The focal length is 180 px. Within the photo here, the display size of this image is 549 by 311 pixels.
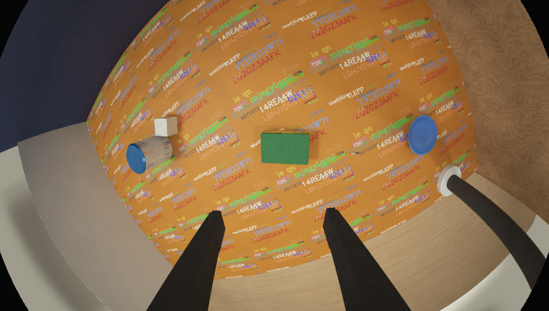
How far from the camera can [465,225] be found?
3.176 feet

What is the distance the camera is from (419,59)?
0.27 meters

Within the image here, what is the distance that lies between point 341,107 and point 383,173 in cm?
18.4

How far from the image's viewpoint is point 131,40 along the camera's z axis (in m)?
0.34

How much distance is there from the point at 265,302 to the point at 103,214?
6.207ft

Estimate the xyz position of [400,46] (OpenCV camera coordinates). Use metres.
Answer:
(0.273, -0.235, 0.275)

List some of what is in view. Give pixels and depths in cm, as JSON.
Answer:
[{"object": "can", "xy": [148, 153], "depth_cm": 33.4}, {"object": "sponge", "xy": [285, 147], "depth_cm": 34.4}, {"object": "bowl", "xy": [423, 135], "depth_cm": 31.8}, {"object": "cube", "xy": [166, 126], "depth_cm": 36.2}]

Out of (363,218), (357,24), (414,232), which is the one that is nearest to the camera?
(357,24)

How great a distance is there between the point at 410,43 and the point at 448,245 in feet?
6.65

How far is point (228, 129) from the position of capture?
0.39 meters

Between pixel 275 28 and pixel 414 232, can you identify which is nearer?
pixel 275 28

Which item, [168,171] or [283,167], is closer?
[283,167]

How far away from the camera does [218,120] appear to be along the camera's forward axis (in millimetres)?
384

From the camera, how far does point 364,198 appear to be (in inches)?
15.29

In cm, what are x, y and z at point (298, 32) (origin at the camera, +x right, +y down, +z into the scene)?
(4.8, -24.9, 30.5)

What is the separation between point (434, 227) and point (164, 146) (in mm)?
1851

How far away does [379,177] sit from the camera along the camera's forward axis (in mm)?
369

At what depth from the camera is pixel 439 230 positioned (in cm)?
102.3
